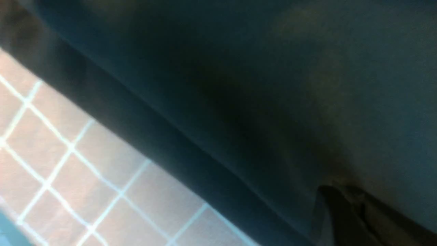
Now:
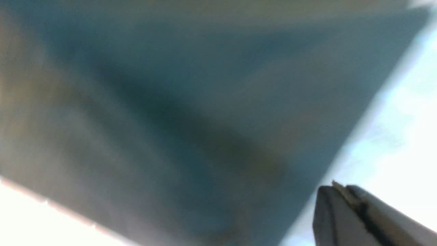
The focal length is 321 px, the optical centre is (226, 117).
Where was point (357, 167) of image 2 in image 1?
out of view
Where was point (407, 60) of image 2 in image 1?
out of view
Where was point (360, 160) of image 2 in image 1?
out of view
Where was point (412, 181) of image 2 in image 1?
out of view
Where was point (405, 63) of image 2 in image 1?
out of view
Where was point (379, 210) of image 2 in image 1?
on the gripper
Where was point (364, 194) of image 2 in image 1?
on the gripper
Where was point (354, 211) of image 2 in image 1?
on the gripper
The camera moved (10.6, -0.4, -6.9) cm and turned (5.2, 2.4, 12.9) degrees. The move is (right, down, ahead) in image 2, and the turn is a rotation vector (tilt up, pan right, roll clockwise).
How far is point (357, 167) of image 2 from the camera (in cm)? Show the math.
Match in image 1: out of view, so can't triangulate
Depth by eye ≈ 22.4 cm
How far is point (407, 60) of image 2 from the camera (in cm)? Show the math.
Match in image 1: out of view, so can't triangulate
Depth by eye ≈ 21.1 cm
